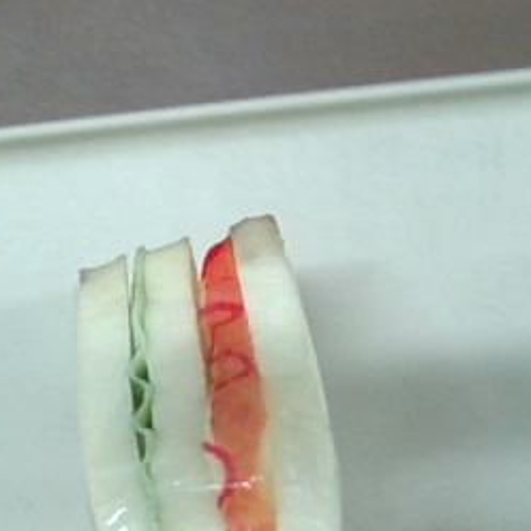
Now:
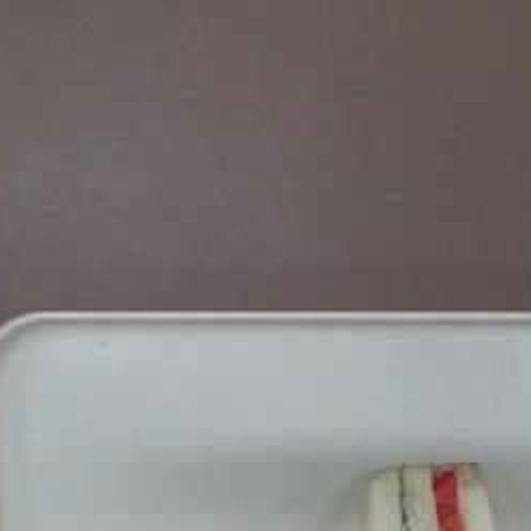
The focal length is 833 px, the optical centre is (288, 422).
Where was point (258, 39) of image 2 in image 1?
out of view
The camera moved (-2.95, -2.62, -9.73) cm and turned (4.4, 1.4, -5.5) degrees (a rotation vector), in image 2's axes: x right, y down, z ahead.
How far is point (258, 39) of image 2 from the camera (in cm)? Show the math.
Same point in image 1: out of view, so can't triangulate
Estimated depth ≈ 34.0 cm
